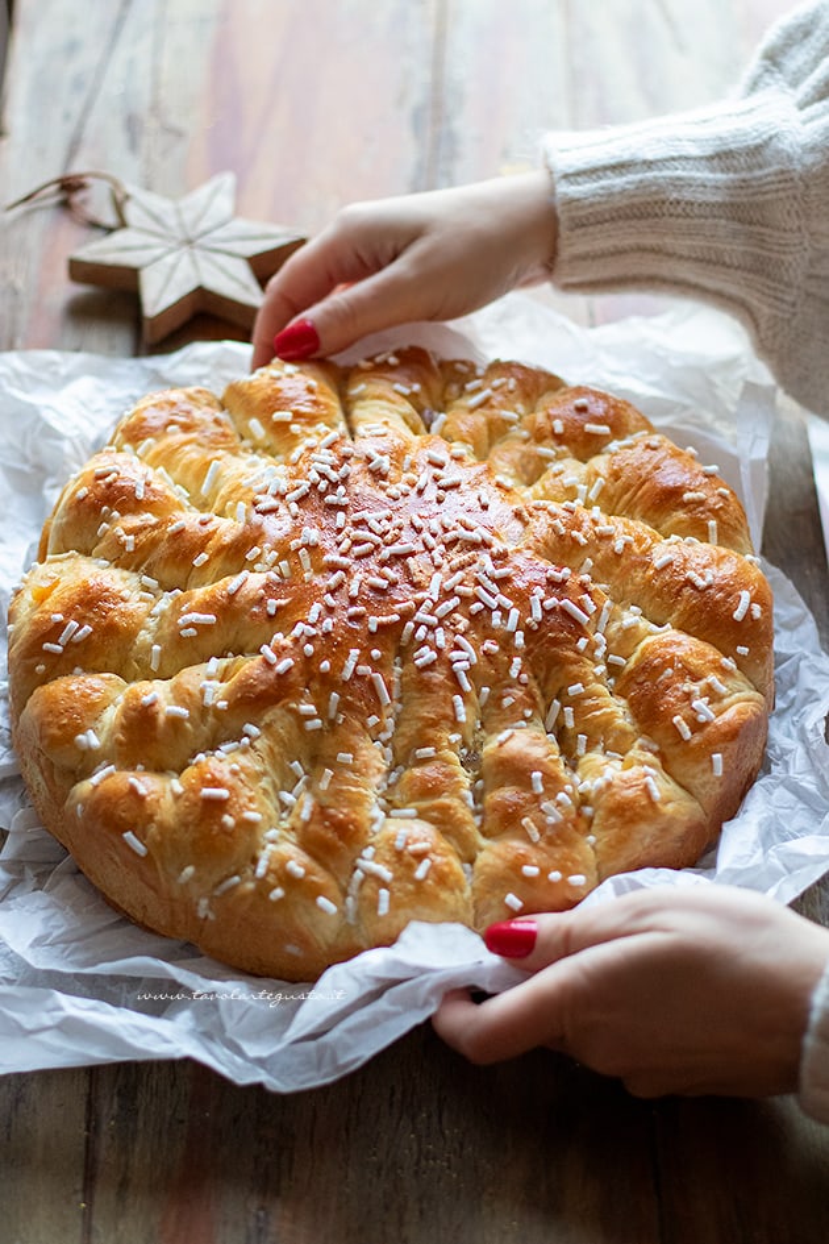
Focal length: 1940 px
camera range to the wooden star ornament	821 millimetres
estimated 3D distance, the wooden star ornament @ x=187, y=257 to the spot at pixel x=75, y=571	205 millimetres
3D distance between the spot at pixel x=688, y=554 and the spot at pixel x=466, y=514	78 millimetres
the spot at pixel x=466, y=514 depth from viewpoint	669 millimetres
